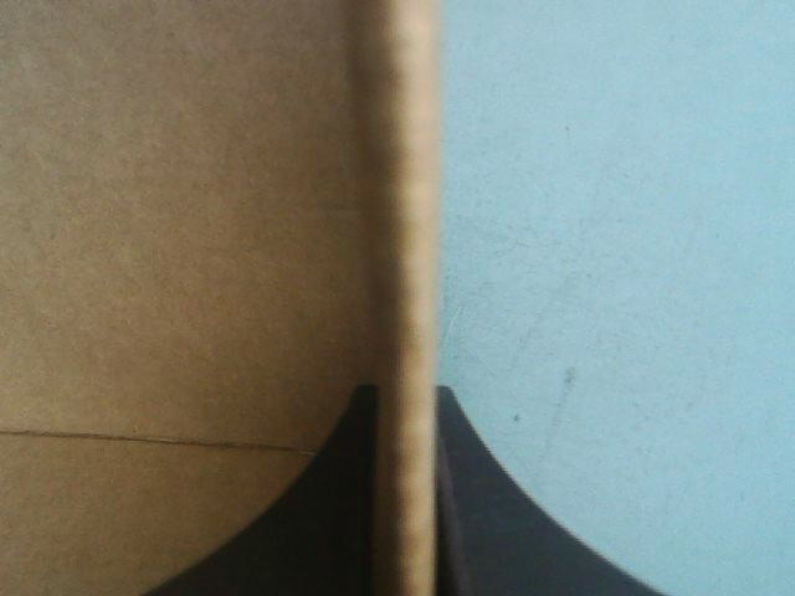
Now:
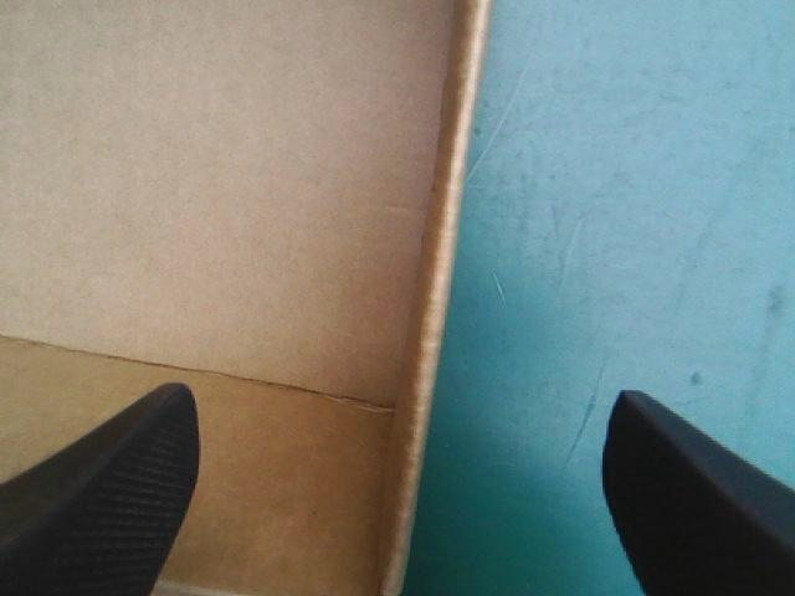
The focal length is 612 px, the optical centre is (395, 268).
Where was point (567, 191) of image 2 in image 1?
[454, 287]
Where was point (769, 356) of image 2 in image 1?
[562, 411]
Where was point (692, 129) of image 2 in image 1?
[531, 264]
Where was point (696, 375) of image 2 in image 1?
[517, 416]
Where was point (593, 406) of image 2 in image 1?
hidden
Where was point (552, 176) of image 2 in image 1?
[446, 277]
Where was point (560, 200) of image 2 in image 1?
[449, 292]
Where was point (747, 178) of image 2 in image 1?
[559, 298]
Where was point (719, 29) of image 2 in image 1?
[552, 211]
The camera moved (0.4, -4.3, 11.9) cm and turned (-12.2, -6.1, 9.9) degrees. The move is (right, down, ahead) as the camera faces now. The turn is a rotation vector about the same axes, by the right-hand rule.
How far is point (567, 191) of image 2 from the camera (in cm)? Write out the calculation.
Match in image 1: (454, 287)
Lens distortion: small
Corrected for the turn = (454, 287) rotated by (12.2, 6.1, -9.9) degrees = (513, 139)
Disparity in x = 513 - 567 = -54 px
Pixels from centre = 513 - 395 = 118 px
Depth = (focal length * move right - pixels from centre * move ahead) / disparity = (612 * 0.4 - 118 * 11.9) / (-54) = (244.8 - 1404.2) / (-54) = -1159.4 / (-54) = 21.5 cm
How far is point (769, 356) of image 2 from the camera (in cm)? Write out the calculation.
Match in image 1: (562, 411)
Lens distortion: small
Corrected for the turn = (562, 411) rotated by (12.2, 6.1, -9.9) degrees = (641, 245)
Disparity in x = 641 - 769 = -128 px
Pixels from centre = 641 - 395 = 246 px
Depth = (focal length * move right - pixels from centre * move ahead) / disparity = (612 * 0.4 - 246 * 11.9) / (-128) = (244.8 - 2927.4) / (-128) = -2682.6 / (-128) = 21.0 cm
